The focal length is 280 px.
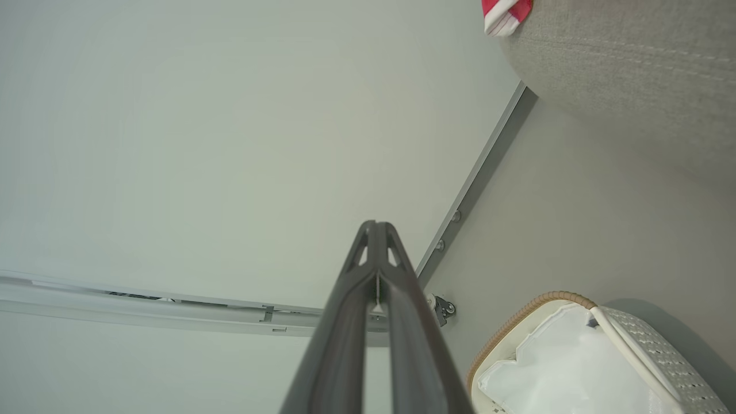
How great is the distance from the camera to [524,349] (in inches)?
16.76

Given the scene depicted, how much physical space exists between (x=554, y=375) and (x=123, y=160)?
2.801 ft

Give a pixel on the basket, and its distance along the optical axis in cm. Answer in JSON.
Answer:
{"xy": [545, 302], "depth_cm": 37.0}

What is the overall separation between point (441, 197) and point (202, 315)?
69.4 centimetres

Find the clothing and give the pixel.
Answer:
[506, 12]

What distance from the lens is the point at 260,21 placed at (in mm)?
479

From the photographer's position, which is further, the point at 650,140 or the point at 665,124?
the point at 650,140

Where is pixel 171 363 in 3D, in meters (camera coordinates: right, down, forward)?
(-0.430, 0.345, 0.603)

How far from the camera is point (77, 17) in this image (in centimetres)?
42.2

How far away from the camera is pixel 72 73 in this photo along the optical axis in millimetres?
459

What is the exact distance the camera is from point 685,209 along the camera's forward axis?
1.165 feet

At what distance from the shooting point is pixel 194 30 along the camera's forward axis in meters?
0.470

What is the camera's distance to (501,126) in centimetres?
63.9

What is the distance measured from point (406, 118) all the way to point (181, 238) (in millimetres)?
598

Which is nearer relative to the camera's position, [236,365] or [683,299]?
[683,299]

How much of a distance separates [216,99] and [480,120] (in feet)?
1.793

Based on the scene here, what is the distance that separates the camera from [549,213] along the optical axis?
552 mm

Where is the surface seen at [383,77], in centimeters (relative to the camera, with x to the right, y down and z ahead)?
(3.2, -25.4, 55.4)
